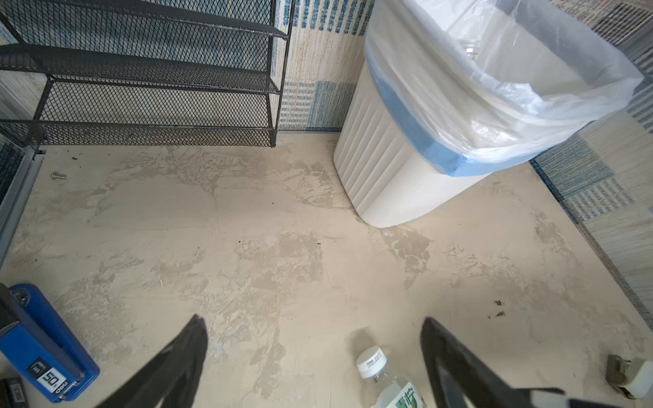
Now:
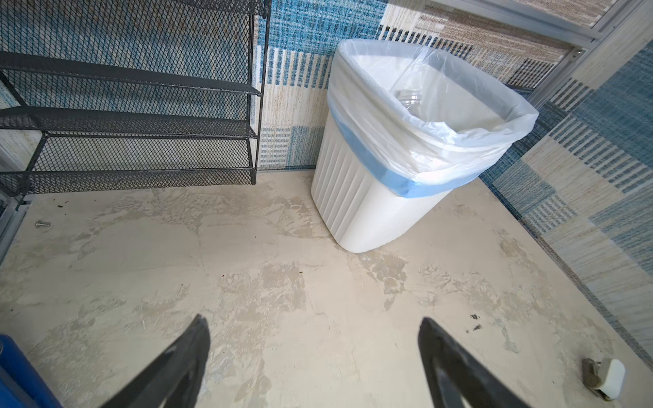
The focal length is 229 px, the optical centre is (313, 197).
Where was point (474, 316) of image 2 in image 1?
[499, 302]
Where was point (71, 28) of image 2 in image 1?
out of view
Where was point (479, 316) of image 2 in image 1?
[503, 302]
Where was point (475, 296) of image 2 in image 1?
[501, 281]
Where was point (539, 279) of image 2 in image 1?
[574, 270]
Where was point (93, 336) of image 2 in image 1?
[114, 292]
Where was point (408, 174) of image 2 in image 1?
[461, 149]
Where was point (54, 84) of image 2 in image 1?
[51, 17]
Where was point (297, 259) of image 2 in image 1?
[316, 230]
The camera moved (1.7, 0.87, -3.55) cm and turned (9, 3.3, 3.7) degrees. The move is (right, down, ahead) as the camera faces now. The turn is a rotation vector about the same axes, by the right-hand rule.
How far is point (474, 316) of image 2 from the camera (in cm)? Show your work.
In image 1: (499, 302)
Lens distortion: small, but non-square pixels can throw off triangulation
Depth ≈ 44.8 cm
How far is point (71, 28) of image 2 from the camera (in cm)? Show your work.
In image 1: out of view, so can't triangulate
Depth ≈ 29.8 cm
